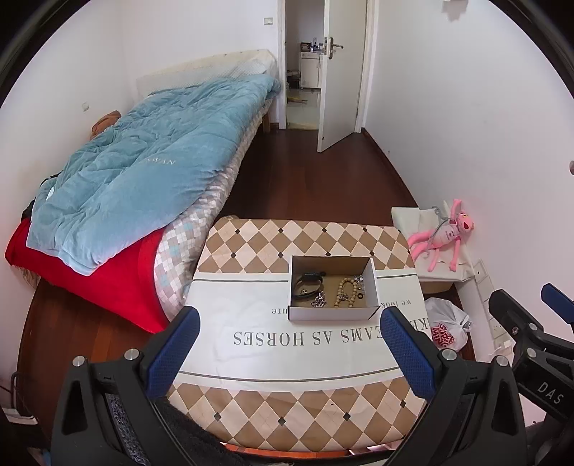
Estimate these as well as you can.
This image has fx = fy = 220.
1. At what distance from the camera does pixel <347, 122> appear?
198cm.
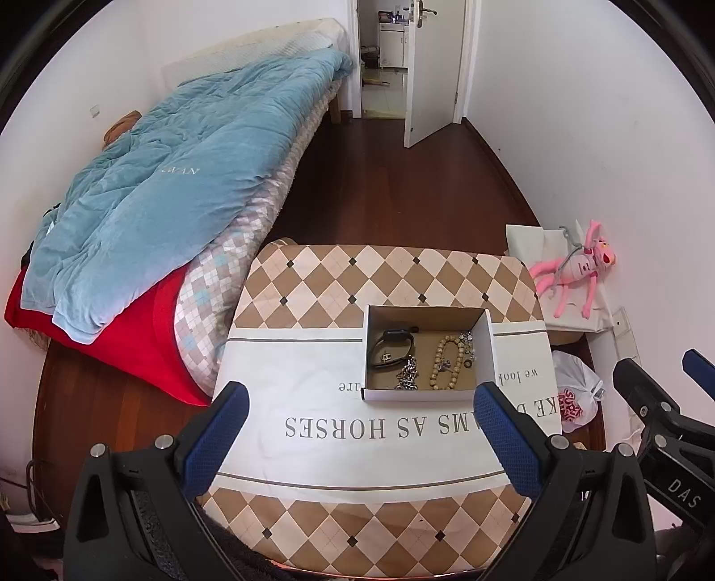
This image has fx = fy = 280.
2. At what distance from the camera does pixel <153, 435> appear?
72cm.
